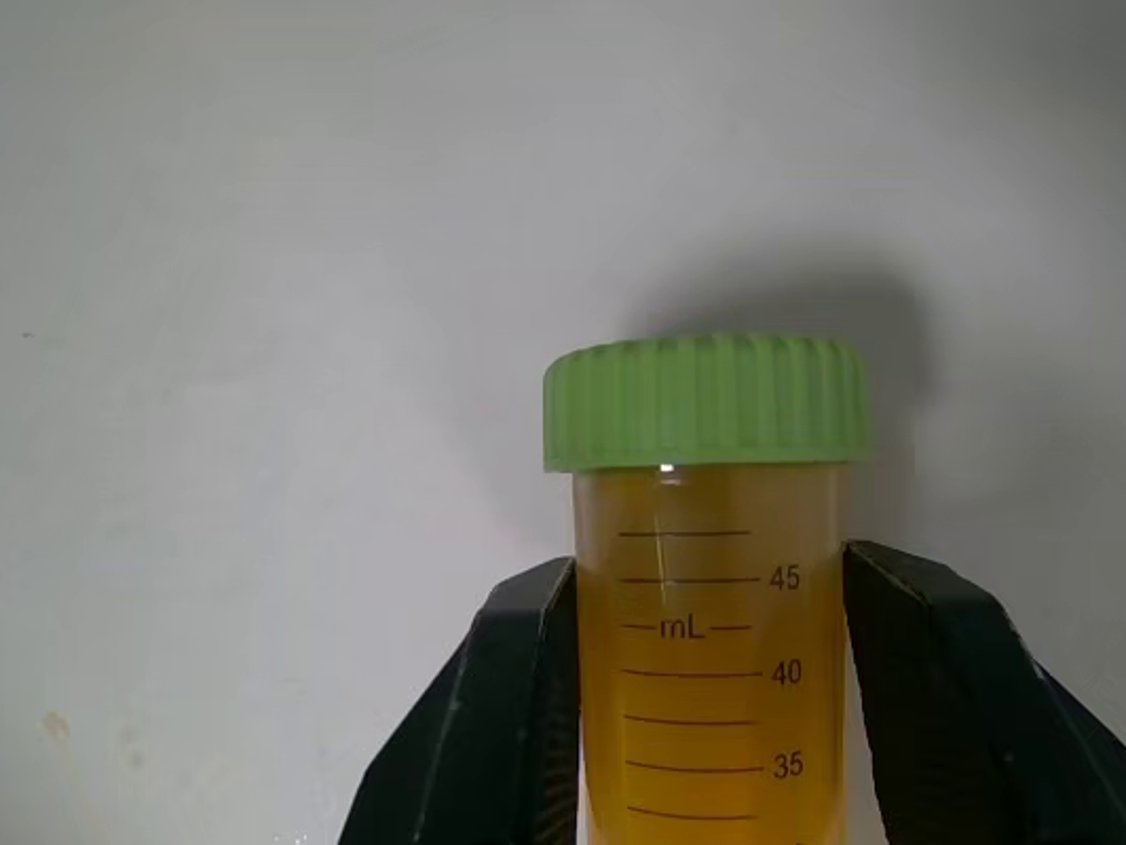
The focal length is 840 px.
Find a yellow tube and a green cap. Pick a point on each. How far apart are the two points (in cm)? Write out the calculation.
Yellow tube: at (712, 634), depth ≈ 8.4 cm
Green cap: at (693, 400), depth ≈ 8.0 cm
Difference across the image ≈ 2.3 cm
Depth difference = 8.4 − 8.0 = 0.4 cm
Straight-line distance = √(difference across the image² + depth difference²) = √(2.3² + 0.4²) = 2.3 cm
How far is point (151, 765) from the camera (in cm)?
12.7
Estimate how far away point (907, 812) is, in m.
0.081
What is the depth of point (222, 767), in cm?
12.6
